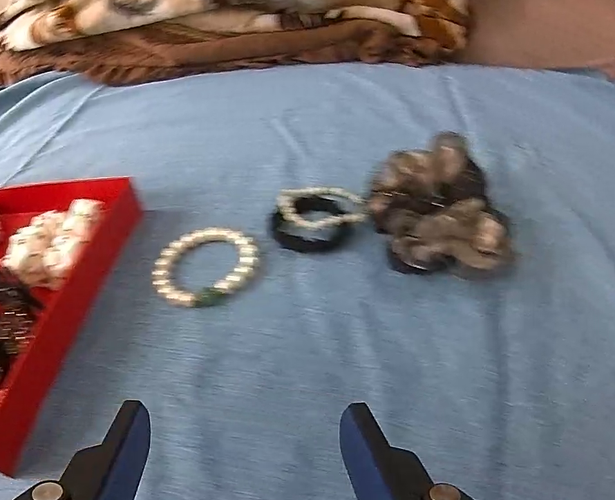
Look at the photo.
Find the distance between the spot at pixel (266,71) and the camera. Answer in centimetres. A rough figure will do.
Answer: The camera is 51 centimetres from the spot at pixel (266,71).
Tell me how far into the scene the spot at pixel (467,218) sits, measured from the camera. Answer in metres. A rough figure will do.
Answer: Depth: 0.24 metres.
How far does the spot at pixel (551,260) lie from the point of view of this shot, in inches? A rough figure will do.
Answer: It's about 10 inches away.
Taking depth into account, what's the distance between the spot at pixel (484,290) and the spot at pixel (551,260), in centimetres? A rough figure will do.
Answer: Around 6 centimetres.
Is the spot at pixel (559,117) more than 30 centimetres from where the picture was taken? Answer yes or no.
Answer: Yes.
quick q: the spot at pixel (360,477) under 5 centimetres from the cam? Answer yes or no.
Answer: No.
